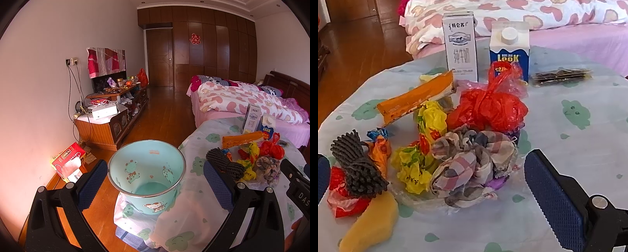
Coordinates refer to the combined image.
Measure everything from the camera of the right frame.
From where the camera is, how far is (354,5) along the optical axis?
317.6cm

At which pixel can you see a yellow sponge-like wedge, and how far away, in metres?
[370,228], 0.196 metres

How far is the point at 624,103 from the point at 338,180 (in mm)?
435

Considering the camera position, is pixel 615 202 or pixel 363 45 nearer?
pixel 615 202

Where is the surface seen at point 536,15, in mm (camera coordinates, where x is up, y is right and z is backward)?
(491, 316, -1004)

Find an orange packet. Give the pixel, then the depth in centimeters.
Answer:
(414, 98), 31.3 centimeters

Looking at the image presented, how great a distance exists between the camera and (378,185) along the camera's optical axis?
21.8 cm

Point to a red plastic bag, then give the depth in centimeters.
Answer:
(488,108), 25.2 centimeters

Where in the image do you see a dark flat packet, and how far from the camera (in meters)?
(560, 76), 0.415 meters

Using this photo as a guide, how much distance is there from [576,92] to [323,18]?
158.22 inches

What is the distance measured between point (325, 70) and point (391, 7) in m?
1.665

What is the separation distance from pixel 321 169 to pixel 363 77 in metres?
1.881

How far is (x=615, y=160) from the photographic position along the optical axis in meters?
0.275

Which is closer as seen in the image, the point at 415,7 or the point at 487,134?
the point at 487,134

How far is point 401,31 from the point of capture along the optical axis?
2.661m

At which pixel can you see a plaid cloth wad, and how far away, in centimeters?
(473, 166), 20.2 centimeters

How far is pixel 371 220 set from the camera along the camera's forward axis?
0.203 metres

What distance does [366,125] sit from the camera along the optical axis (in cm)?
34.9

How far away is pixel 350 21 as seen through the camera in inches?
129.99

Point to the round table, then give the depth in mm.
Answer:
(602,166), 272 mm

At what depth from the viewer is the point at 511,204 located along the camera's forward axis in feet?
0.815

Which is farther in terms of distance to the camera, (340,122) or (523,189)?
(340,122)

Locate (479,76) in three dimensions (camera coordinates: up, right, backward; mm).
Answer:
(94, 12, -457)
